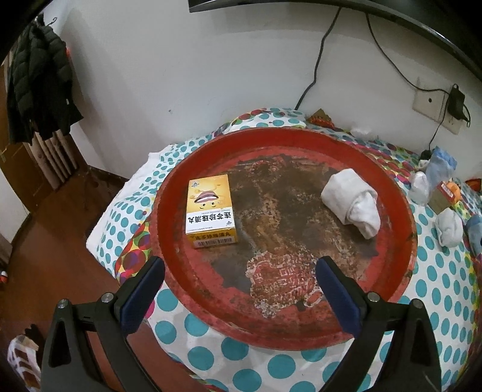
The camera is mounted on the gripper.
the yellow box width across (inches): 2.0
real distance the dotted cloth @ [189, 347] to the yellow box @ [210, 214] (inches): 5.4
